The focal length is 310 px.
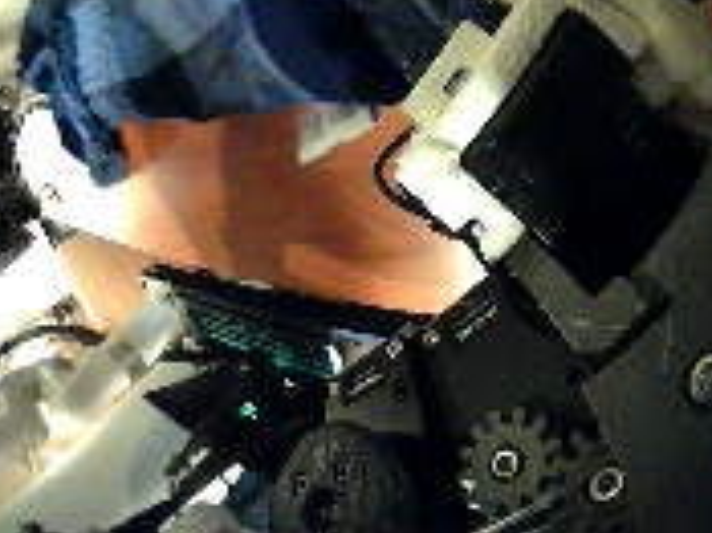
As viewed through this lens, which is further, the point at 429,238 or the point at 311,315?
the point at 311,315

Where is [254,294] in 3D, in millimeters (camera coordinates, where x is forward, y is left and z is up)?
(473, 156, -49)

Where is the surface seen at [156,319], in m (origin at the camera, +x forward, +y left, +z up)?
(0.535, 0.377, -0.125)

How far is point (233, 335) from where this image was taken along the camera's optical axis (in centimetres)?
53.7

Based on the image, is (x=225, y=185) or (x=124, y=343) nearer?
(x=225, y=185)

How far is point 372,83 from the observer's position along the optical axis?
0.449ft

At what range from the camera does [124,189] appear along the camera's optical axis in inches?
12.22

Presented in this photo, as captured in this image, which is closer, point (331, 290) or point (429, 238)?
point (429, 238)

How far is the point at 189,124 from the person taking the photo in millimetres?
208

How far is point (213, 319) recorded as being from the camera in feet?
1.741

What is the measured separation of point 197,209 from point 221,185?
56mm

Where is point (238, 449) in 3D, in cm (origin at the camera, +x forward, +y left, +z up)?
(44.5, 16.6, -29.8)

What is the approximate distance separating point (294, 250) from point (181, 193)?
0.441ft

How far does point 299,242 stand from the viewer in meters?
0.245

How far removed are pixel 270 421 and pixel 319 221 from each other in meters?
0.435

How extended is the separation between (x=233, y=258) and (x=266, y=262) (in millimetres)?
43

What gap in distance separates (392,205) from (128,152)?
0.294 metres

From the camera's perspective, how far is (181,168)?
24.4cm

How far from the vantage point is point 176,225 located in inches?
11.97

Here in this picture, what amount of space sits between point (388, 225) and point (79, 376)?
1.906ft

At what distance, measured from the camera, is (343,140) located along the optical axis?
173mm
